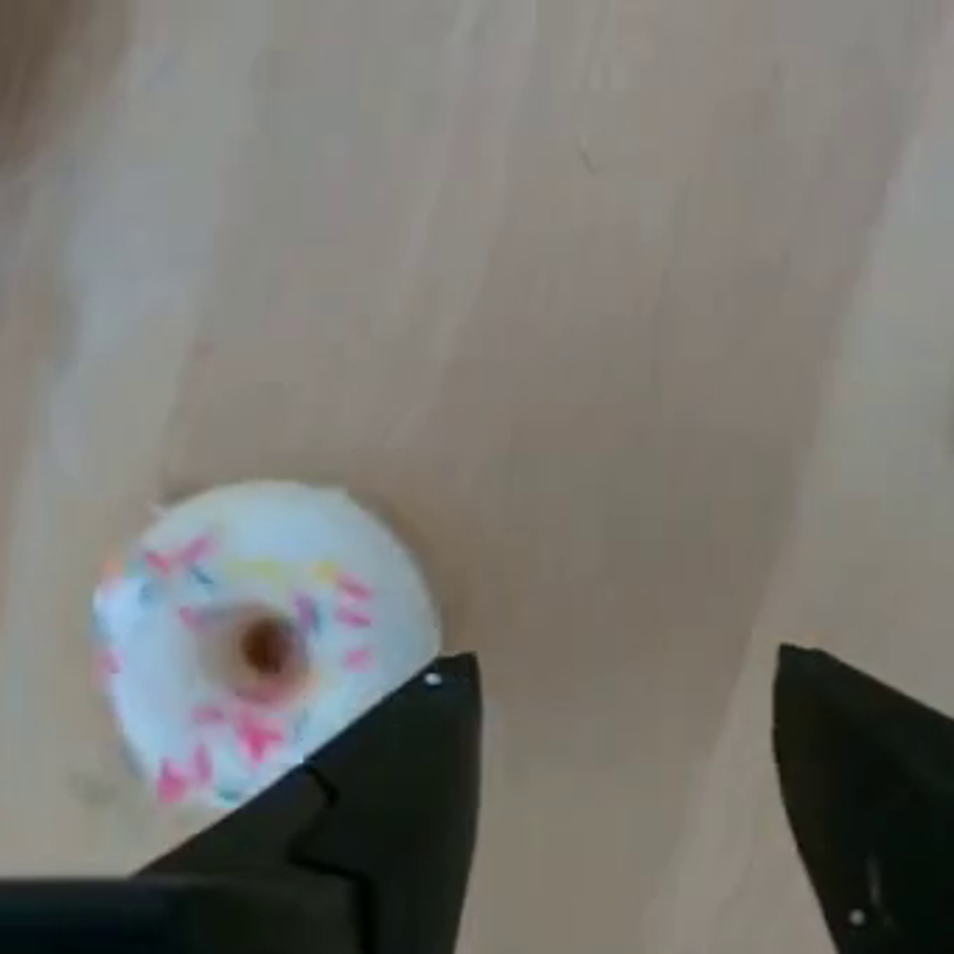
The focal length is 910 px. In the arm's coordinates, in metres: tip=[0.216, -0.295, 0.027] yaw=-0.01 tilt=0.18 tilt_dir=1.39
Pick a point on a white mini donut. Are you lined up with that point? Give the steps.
White mini donut: at (262, 604)
Spot straight below the gripper: (586, 577)
Gap right in the picture ~ -0.053 m
Gap up in the picture ~ -0.002 m
Picture right, in the arm's axes = (cos(yaw), sin(yaw)) = (cos(-0.01), sin(-0.01)) = (1.000, -0.010)
Picture up, in the arm's axes = (-sin(yaw), cos(yaw)) = (0.010, 1.000)
Move = gap right * picture right + gap up * picture up = -0.053 * (1.000, -0.010) + (-0.002) * (0.010, 1.000) = (-0.053, -0.001) m
Target = tip + move = (0.216, -0.295) + (-0.053, -0.001) = (0.163, -0.296) m
Distance to move = sqrt((-0.053)**2 + (-0.001)**2) = 0.053 m
Lined up (within 0.02 m)? 0.053 >= 0.02, so no
